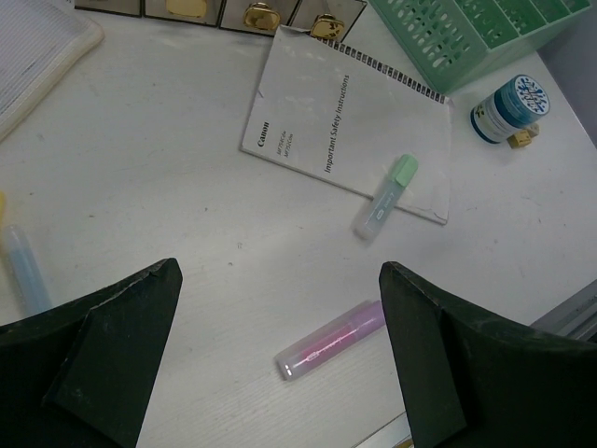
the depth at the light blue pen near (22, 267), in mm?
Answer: About 266 mm.
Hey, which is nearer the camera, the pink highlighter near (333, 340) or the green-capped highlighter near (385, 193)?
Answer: The pink highlighter is closer to the camera.
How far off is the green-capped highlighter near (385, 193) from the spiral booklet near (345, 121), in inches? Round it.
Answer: It's about 4 in.
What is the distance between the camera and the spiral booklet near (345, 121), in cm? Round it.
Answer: About 42 cm from the camera.
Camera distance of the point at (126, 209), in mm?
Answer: Close to 313 mm.
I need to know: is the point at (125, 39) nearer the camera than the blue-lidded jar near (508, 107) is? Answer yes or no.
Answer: Yes.
